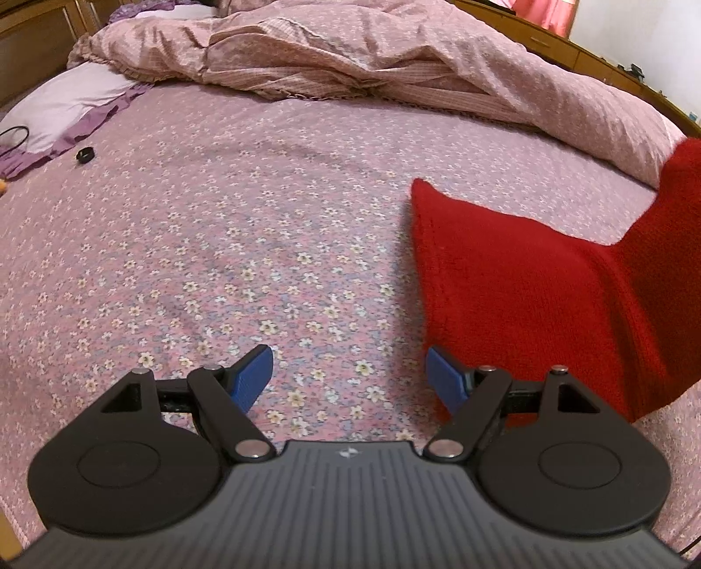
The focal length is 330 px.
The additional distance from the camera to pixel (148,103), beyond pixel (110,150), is 12 centimetres.
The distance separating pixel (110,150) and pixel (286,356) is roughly 41 centimetres.
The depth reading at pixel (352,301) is 24 centimetres.
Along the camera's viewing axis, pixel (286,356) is 21 centimetres out.
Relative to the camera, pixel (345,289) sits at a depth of 25 centimetres.
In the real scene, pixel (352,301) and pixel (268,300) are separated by 6 centimetres, point to point.
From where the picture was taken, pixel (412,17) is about 77 centimetres away.
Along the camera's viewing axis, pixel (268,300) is 23 centimetres out.
